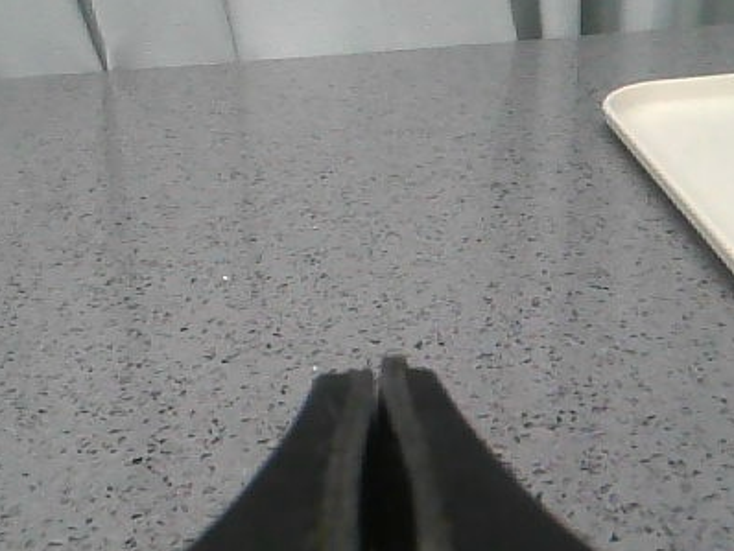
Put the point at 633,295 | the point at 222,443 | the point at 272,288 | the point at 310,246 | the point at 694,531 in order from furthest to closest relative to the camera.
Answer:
the point at 310,246 > the point at 272,288 > the point at 633,295 > the point at 222,443 > the point at 694,531

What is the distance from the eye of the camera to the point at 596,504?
211mm

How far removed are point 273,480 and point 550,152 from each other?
1.111 feet

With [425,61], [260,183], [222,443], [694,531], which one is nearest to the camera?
[694,531]

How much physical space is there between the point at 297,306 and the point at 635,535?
137 mm

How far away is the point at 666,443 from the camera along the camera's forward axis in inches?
8.95

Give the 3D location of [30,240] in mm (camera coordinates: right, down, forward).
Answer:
(-135, -14, 365)

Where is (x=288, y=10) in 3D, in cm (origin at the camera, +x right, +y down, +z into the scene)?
(-5.1, -17.2, 57.6)

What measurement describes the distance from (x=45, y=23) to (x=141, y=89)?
8.7cm

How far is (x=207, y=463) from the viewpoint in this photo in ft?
0.770

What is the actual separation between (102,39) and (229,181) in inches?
9.42

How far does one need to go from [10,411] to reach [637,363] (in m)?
0.178

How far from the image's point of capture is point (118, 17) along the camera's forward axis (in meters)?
0.574

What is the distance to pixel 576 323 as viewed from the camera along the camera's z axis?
0.912 feet

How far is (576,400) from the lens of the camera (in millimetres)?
245

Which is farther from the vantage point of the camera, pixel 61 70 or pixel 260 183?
pixel 61 70

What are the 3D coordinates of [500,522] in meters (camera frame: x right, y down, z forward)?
(0.012, 0.021, 0.080)

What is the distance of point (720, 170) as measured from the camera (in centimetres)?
37.0

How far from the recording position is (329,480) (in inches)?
3.50

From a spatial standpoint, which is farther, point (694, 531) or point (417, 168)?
point (417, 168)

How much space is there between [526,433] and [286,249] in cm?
13.7

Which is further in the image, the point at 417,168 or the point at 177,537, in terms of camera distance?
the point at 417,168

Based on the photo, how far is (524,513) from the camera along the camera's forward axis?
0.082 m
